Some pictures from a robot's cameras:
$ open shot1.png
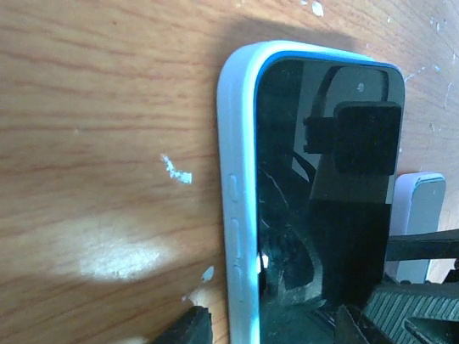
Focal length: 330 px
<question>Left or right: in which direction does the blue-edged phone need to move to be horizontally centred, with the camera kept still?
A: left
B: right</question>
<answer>A</answer>
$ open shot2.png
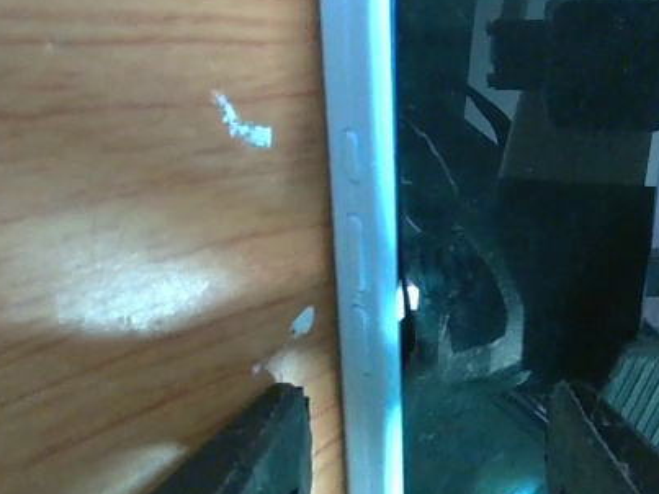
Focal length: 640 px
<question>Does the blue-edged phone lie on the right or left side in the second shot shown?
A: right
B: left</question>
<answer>A</answer>
